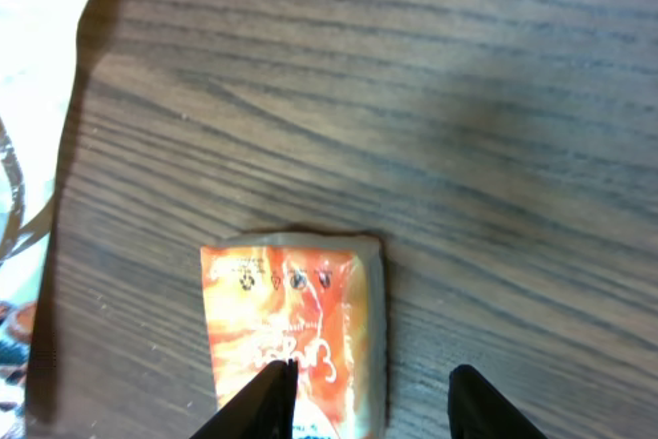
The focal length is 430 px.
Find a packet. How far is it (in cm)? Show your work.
Location: (291, 284)
Endpoints: (210, 350), (384, 350)
Size in the image = 384 - 210 = 174 px
Physical size ~ 5.4 cm
Depth = focal length * physical size / size in the image = 430 * 5.4 / 174 = 13.3 cm
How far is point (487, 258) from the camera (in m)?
0.133
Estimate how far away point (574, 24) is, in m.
0.116
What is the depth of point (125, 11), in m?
0.146
